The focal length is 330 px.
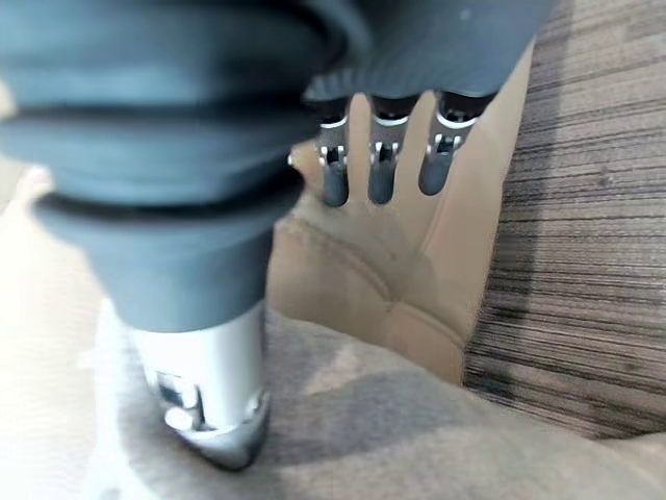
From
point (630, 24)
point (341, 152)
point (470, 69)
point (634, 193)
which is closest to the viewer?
point (470, 69)

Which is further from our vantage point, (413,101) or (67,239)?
(413,101)

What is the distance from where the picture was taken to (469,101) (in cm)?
11.4

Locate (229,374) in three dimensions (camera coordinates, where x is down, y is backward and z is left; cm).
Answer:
(2.4, -7.4, 2.0)

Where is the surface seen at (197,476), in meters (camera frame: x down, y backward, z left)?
(0.053, -0.085, 0.031)

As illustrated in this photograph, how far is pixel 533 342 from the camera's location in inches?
15.39

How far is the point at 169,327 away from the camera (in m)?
0.06

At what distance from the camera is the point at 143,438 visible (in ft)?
0.28

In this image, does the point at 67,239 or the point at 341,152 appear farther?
the point at 341,152

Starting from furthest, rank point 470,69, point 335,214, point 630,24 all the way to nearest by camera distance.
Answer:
point 630,24
point 335,214
point 470,69

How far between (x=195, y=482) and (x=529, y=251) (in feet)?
1.54

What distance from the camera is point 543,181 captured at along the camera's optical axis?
1.503ft

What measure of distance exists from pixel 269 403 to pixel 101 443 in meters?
0.04

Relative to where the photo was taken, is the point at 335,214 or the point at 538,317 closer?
the point at 335,214

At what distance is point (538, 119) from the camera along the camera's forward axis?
0.50 metres

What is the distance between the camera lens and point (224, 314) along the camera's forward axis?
65mm

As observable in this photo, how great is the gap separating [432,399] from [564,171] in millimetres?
471

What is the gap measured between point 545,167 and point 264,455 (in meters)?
0.53

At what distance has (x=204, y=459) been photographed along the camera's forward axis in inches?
3.45

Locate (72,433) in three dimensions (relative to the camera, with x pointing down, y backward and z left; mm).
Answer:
(84, -166, 125)

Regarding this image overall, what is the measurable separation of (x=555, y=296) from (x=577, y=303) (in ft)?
0.07

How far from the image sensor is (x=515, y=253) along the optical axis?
0.44 meters

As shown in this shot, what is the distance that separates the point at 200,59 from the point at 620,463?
22.2 centimetres
